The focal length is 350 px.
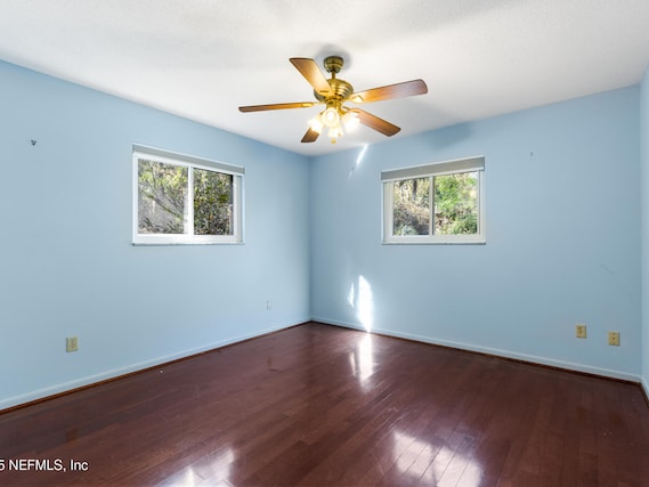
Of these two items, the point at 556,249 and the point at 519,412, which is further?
the point at 556,249

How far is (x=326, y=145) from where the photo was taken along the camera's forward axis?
4.15 metres

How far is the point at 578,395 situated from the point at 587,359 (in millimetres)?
530

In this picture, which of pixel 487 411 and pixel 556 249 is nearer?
pixel 487 411

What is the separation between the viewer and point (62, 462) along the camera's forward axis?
67.7 inches

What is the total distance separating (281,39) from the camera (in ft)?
6.59

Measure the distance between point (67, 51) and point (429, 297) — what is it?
3.55 m

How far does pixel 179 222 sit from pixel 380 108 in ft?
7.05

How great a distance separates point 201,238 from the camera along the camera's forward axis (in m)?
3.49

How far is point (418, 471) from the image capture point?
1.63 m

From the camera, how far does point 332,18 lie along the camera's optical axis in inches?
71.8

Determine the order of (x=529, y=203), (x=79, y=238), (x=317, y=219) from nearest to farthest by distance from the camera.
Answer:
(x=79, y=238)
(x=529, y=203)
(x=317, y=219)

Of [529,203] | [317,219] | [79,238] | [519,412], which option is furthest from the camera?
[317,219]

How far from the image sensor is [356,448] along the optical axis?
180cm

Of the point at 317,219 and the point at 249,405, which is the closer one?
the point at 249,405

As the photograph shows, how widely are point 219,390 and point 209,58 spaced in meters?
2.29

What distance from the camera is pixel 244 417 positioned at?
2.15 m

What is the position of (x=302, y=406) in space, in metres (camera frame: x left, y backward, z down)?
(0.14, -2.28, 1.07)

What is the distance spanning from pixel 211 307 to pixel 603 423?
3.19 m

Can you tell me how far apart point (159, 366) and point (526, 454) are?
9.13ft

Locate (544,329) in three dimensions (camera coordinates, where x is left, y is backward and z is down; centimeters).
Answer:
(-191, -298, 74)

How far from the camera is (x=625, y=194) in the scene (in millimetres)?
2635

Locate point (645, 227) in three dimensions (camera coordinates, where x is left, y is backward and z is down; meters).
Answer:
(-2.29, -2.45, -0.11)
